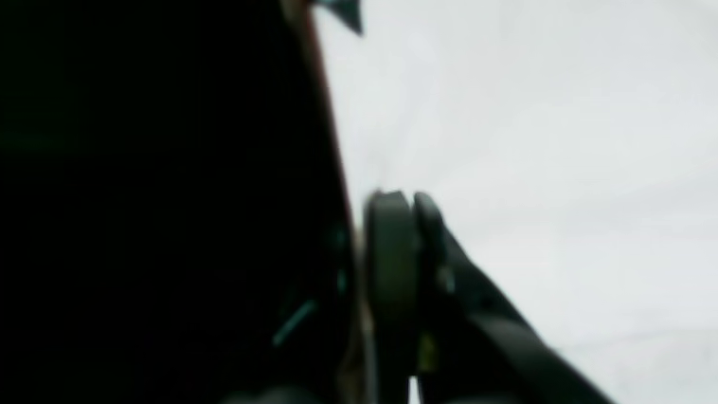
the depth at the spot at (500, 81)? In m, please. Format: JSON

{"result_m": 0.156}

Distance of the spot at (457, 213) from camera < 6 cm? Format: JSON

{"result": false}

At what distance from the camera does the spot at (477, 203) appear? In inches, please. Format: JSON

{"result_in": 6.1}

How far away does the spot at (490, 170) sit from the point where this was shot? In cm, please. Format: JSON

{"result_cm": 15.7}

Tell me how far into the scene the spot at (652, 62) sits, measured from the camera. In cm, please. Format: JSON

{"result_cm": 17.6}

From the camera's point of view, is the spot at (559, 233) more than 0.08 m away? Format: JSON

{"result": true}

